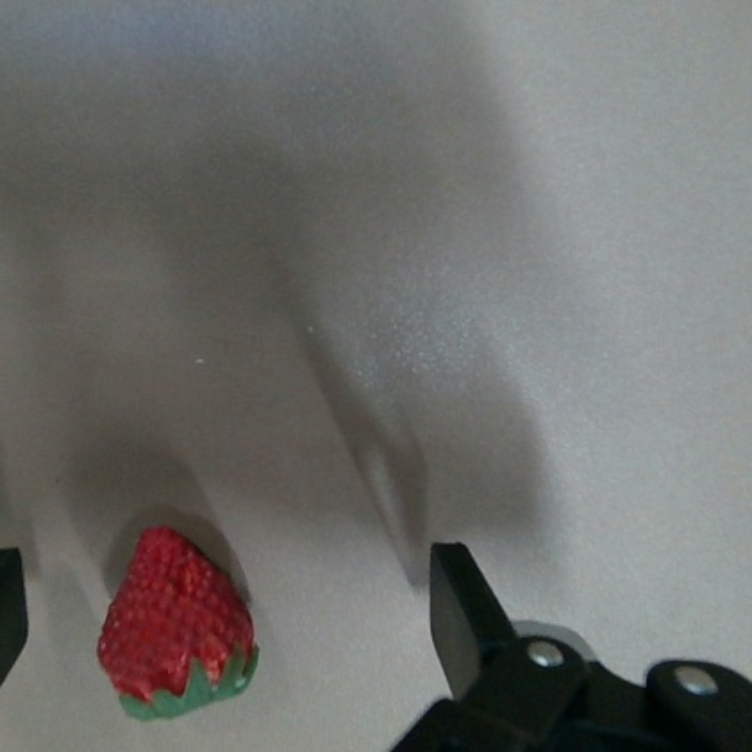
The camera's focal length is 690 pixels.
L/R offset to the strawberry at (175, 642) from the tips in cm? Positive means right.
-0.9

